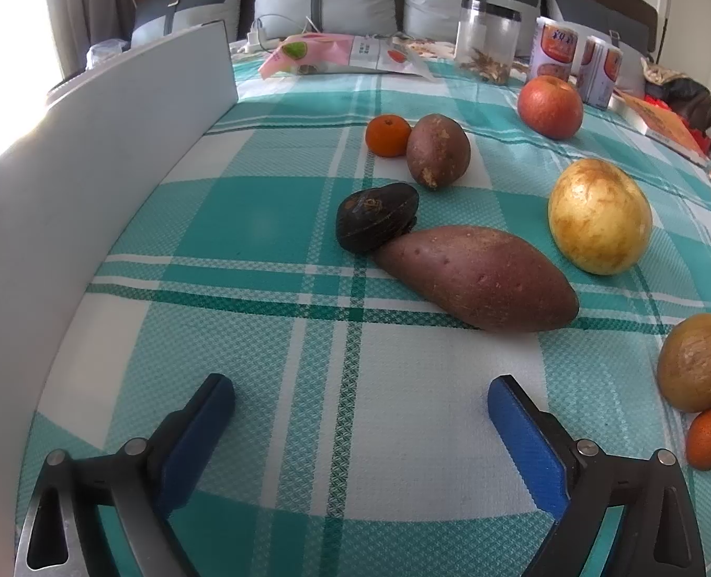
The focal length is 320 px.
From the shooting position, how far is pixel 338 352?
12.3 centimetres

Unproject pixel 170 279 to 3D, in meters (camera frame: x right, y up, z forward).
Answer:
(-0.093, 0.004, 0.145)

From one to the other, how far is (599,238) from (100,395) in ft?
0.788

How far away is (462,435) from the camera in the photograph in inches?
3.98

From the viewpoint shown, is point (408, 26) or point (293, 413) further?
point (408, 26)

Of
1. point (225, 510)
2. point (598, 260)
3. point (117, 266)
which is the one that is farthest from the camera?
point (117, 266)

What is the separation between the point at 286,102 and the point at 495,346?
29.2 cm

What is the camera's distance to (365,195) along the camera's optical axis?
13.8cm

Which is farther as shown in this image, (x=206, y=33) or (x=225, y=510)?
(x=206, y=33)

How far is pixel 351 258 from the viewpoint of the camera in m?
0.152

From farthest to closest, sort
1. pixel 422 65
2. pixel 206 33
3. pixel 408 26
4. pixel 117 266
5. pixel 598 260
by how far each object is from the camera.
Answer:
pixel 408 26 > pixel 422 65 > pixel 206 33 > pixel 117 266 > pixel 598 260

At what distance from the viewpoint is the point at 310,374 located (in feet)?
0.385

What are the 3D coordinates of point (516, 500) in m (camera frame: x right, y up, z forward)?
(0.055, -0.073, 0.084)

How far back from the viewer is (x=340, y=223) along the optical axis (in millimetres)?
141

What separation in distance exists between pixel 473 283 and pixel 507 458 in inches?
2.56

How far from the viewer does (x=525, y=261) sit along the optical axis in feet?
0.346

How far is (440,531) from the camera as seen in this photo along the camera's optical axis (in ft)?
0.263

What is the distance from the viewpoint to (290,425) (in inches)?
4.14

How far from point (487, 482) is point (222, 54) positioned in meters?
0.376

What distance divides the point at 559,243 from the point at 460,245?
0.075 metres

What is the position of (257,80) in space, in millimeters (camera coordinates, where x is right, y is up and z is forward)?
(-129, 274, 348)

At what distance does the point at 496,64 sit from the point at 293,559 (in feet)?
1.731

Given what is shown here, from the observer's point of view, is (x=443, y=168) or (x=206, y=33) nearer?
(x=443, y=168)
